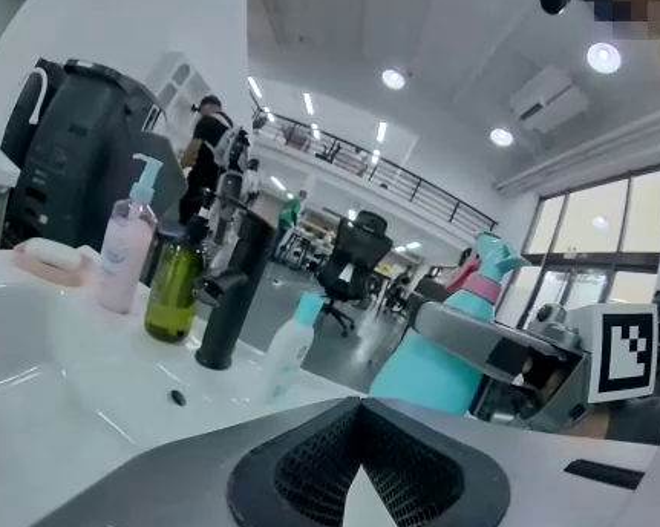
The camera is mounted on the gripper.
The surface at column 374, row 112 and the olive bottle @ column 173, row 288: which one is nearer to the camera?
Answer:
the olive bottle @ column 173, row 288
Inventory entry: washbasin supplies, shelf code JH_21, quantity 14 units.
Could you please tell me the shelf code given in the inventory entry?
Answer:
The shelf code is JH_21.
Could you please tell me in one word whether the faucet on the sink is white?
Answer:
Black.
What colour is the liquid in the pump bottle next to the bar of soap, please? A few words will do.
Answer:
Pale pink.
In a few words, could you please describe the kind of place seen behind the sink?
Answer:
A large indoor workspace.
